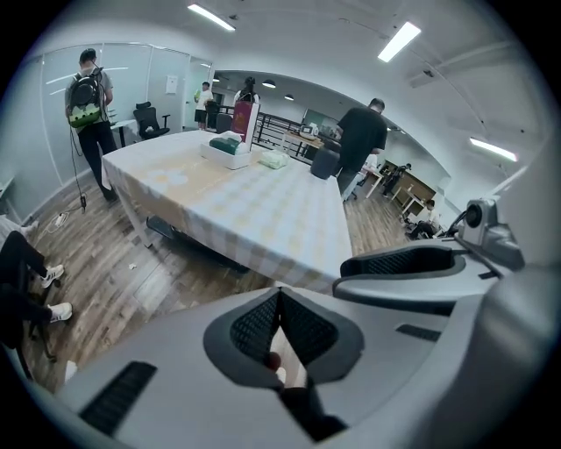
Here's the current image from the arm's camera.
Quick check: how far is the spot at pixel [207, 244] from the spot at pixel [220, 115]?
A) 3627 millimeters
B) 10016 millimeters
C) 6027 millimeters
A) 3627 millimeters
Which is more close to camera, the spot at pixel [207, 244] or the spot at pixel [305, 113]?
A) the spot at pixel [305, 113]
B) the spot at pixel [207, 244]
B) the spot at pixel [207, 244]
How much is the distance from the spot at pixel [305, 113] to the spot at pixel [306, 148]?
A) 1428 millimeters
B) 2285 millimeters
B) 2285 millimeters
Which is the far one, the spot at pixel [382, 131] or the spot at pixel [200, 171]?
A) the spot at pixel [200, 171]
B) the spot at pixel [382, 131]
B) the spot at pixel [382, 131]
